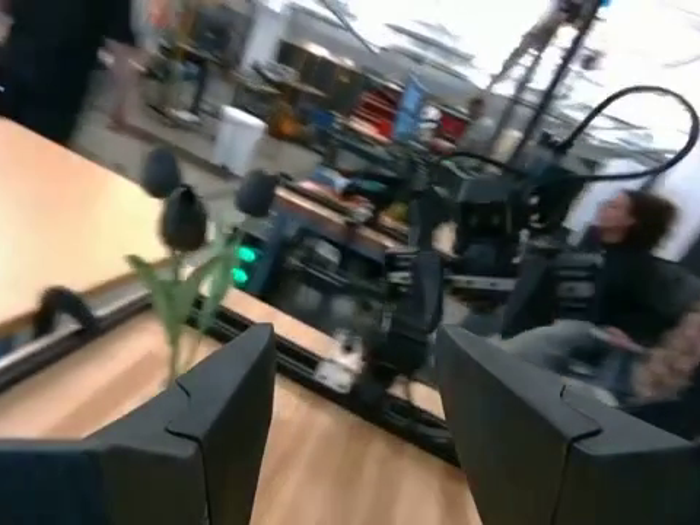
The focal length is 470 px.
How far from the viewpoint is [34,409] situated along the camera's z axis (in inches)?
18.50

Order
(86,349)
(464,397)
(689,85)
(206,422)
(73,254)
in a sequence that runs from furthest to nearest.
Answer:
(689,85), (73,254), (86,349), (464,397), (206,422)

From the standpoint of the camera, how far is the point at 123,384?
0.56 metres

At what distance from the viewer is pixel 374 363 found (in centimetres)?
70.4

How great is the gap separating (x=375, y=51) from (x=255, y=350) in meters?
5.59

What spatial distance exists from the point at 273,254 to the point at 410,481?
1426 mm

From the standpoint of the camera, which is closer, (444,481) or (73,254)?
(444,481)

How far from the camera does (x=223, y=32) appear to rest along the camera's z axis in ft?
17.07

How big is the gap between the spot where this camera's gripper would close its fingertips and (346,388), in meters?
0.62

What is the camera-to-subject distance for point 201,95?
539.7 centimetres

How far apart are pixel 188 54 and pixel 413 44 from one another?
2.49 m

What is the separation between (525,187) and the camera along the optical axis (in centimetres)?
45.0

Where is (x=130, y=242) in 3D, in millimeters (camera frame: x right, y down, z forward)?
(-429, -39, 894)

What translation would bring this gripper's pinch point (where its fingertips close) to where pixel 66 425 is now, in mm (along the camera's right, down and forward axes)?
(-298, 150, 359)

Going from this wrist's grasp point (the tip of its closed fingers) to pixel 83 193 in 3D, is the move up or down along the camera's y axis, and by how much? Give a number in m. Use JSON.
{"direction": "up", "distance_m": 0.174}

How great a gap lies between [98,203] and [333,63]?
477.1cm

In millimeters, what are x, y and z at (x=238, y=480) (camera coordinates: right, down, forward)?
(-18, 35, 74)

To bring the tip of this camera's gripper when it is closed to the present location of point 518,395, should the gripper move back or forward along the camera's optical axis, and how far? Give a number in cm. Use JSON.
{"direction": "back", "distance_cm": 3.7}

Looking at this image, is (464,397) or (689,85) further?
(689,85)

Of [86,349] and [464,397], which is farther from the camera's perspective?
[86,349]

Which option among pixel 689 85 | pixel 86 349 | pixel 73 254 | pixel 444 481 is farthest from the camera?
pixel 689 85

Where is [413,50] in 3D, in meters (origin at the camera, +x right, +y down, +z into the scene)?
(0.664, -2.248, 5.063)

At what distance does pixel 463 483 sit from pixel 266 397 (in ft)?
2.16

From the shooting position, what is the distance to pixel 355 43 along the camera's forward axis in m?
5.19

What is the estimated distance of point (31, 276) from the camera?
670 millimetres

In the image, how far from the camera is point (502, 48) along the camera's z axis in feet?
15.81

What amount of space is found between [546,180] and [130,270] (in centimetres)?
67.1
